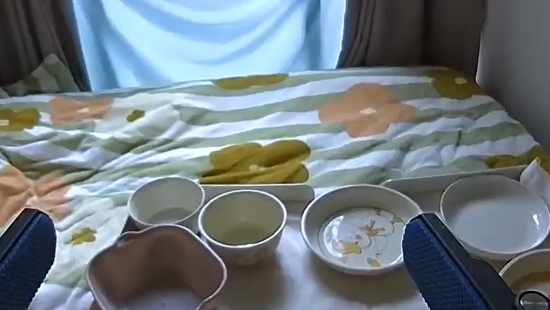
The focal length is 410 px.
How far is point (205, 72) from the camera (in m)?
1.697
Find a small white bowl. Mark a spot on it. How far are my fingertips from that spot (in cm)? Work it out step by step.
Where the fingertips would meet: pixel (230, 206), depth: about 13.1 cm
Small white bowl: pixel (240, 225), depth: about 58.5 cm
Ahead = object depth - fingertip depth = 58.5 - 13.1 = 45.4 cm
Right of the fingertips: about 1.4 cm
Down from the fingertips: about 15.1 cm
Total distance = sqrt(ahead^2 + right^2 + down^2) = sqrt(45.4^2 + 1.4^2 + 15.1^2) = 47.9 cm
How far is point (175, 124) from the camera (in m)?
1.279
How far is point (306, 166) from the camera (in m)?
1.034
